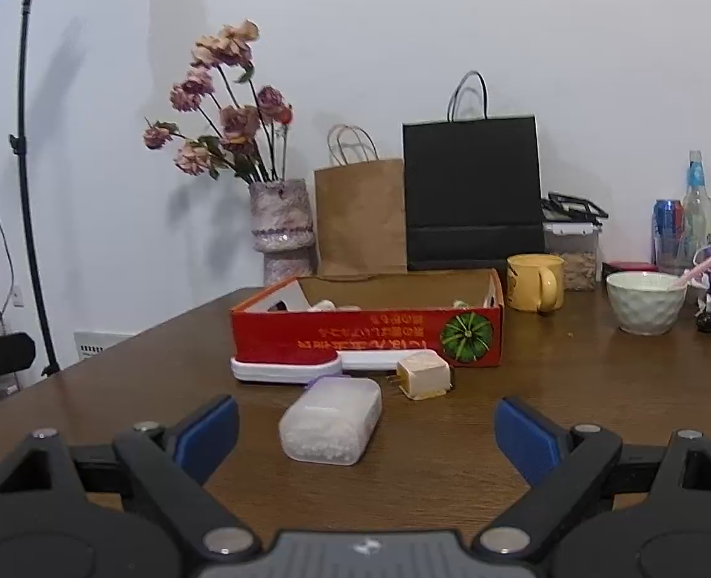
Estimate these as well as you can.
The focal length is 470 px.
> Tell me how far into the scene the spot at 132,117 sits, measured from the camera. Round it.
118 centimetres
> Tell me how far into the scene the red cardboard box seen at 368,335 sits, measured from the camera. Round it.
54 centimetres
> between the yellow mug seen at 536,282 and the frosted white case seen at 332,421 which is further from camera
the yellow mug
> Not the pixel distance, the real one: how far is the frosted white case seen at 332,421 from the spot at 104,103? Round it.
130 centimetres
> Find the depth of the cream plug adapter seen at 423,374. Round it.
45 centimetres
> Which is closest to the camera between the spot at 104,103 and the spot at 551,106?
the spot at 551,106
> What depth does the camera see the spot at 516,484 at? Round it.
30 centimetres
